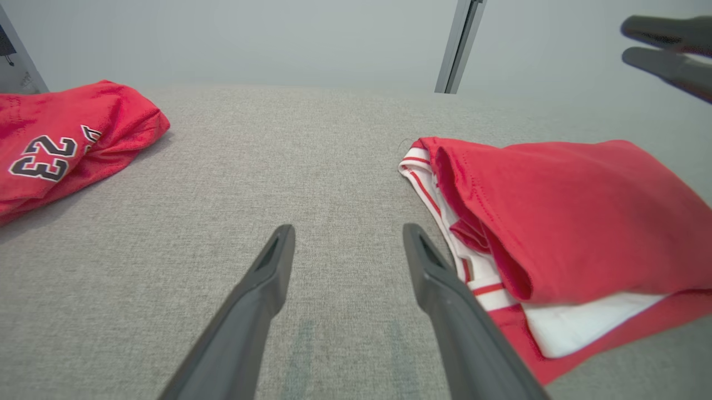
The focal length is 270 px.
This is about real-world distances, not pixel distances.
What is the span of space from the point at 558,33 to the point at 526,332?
809mm

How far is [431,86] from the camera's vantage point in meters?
0.703

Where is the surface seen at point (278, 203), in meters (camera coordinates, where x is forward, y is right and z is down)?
(0.203, -0.057, -0.007)

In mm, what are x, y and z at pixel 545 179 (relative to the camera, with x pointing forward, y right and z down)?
(179, 126, -22)

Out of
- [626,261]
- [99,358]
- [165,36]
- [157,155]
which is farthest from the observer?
[165,36]

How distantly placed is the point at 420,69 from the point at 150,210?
2.210 feet

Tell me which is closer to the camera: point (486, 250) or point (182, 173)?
point (486, 250)

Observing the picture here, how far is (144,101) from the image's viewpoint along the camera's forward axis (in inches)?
9.05

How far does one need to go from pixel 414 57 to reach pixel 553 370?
0.696 metres

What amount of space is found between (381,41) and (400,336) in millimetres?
668

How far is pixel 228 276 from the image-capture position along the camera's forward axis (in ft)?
0.529

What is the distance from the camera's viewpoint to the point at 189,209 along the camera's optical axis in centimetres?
19.4

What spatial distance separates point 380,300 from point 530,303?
0.077 metres

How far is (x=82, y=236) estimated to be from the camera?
174 millimetres

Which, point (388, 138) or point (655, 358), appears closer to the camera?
point (655, 358)

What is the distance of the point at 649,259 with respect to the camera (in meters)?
0.154

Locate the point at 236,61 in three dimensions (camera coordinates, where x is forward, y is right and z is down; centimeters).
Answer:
(63.0, -28.0, -35.4)

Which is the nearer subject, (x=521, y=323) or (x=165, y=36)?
(x=521, y=323)

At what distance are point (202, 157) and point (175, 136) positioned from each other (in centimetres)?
5.6

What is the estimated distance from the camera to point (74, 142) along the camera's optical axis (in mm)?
187

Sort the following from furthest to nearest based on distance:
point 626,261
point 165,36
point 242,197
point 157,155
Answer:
point 165,36, point 157,155, point 242,197, point 626,261

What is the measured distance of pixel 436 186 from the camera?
216 mm

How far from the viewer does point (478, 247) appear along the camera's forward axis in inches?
6.60
